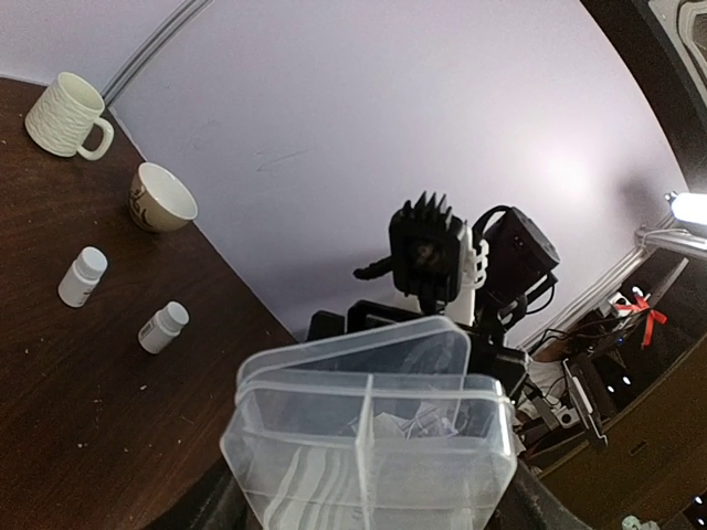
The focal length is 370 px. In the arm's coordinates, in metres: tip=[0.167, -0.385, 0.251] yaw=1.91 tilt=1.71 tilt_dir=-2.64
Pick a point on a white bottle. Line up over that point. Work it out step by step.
White bottle: at (86, 269)
Spot straight below the gripper: below the image
Error right in the image ≈ -0.184 m
Error up in the image ≈ 0.191 m
Image right, in the arm's axes = (cos(yaw), sin(yaw)) = (cos(1.91), sin(1.91)) = (-0.333, 0.943)
Image up, in the arm's axes = (-sin(yaw), cos(yaw)) = (-0.943, -0.333)
Move = error right * image right + error up * image up = -0.184 * (-0.333, 0.943) + 0.191 * (-0.943, -0.333) = (-0.119, -0.237) m
New position = tip + move = (0.167, -0.385) + (-0.119, -0.237) = (0.048, -0.622) m
Length of the move = sqrt((-0.119)^2 + (-0.237)^2) = 0.265 m
Lined up already (within 0.02 m)? 0.265 >= 0.02, so no
